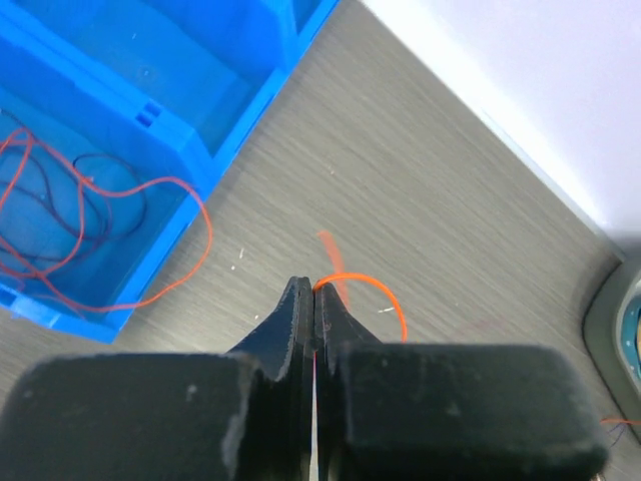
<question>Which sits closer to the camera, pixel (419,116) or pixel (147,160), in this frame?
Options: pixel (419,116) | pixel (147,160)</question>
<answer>pixel (147,160)</answer>
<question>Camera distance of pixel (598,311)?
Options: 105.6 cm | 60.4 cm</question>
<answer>60.4 cm</answer>
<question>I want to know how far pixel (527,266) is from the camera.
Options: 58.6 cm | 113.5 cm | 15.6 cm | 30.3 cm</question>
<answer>58.6 cm</answer>
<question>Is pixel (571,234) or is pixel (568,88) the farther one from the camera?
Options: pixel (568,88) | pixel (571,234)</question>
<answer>pixel (571,234)</answer>
